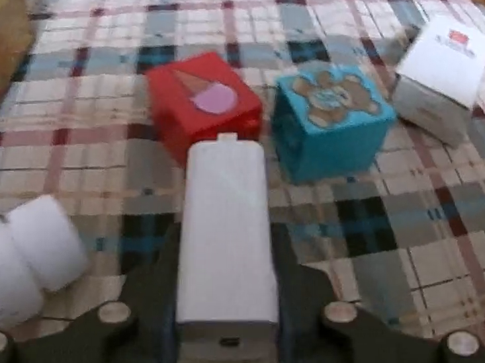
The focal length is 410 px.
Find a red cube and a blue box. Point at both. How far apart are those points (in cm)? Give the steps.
Red cube: at (198, 98), depth ≈ 14.7 cm
Blue box: at (331, 119), depth ≈ 14.2 cm
Gap in the image plane ≈ 4.8 cm
Depth gap = 14.7 - 14.2 = 0.5 cm
Total distance = √(gap in the image plane² + depth gap²) = √(4.8² + 0.5²) = 4.8 cm
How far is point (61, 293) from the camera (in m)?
0.12
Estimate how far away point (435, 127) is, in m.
0.17
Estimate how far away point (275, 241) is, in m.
0.10
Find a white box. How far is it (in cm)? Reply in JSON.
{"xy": [441, 68], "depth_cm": 17.4}
